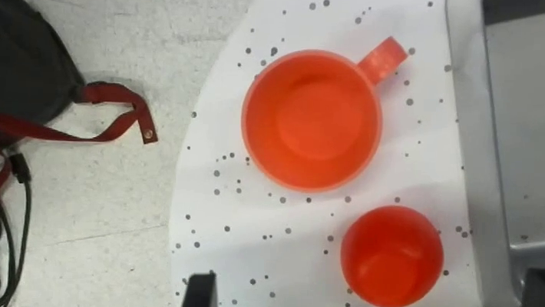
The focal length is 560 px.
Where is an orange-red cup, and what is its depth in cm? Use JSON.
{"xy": [312, 108], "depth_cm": 27.0}
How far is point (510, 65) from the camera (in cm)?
30.0
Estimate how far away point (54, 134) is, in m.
0.836
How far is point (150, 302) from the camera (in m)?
0.939
